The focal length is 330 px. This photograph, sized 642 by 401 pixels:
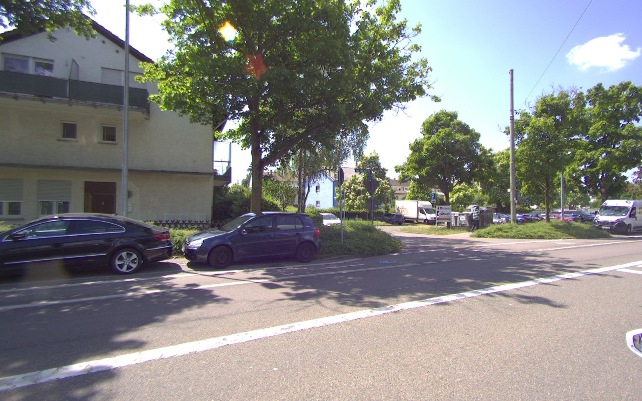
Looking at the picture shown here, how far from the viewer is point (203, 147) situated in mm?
17889

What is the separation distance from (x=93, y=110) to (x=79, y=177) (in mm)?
3130

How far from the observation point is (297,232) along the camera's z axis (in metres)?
10.0

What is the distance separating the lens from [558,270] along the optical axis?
759 centimetres

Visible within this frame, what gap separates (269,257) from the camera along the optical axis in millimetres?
10352

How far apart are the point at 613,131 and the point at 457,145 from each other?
13.2 metres

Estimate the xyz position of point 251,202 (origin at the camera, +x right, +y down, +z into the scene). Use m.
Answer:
(-2.74, -0.03, 12.66)

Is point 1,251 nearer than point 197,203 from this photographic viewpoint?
Yes

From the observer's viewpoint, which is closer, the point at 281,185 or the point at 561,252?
the point at 561,252

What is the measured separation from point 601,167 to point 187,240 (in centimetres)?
3297

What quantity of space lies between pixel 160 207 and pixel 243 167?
6125 mm

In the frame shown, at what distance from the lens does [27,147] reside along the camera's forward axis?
15.0m

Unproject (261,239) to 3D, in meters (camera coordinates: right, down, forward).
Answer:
(-1.78, 1.01, 9.46)

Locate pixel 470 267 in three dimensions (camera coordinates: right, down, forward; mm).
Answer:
(3600, 1516, 8028)

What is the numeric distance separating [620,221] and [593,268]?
70.8ft

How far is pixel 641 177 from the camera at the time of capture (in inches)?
1352

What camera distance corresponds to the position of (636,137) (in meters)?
28.9

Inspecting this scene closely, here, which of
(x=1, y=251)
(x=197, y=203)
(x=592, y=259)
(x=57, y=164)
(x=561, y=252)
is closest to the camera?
(x=1, y=251)

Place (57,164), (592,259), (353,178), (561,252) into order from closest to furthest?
(592,259) < (561,252) < (57,164) < (353,178)

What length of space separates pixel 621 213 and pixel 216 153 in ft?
93.3

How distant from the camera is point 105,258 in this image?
7836mm

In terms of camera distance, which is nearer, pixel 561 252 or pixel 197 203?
pixel 561 252

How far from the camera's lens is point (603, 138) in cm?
3028
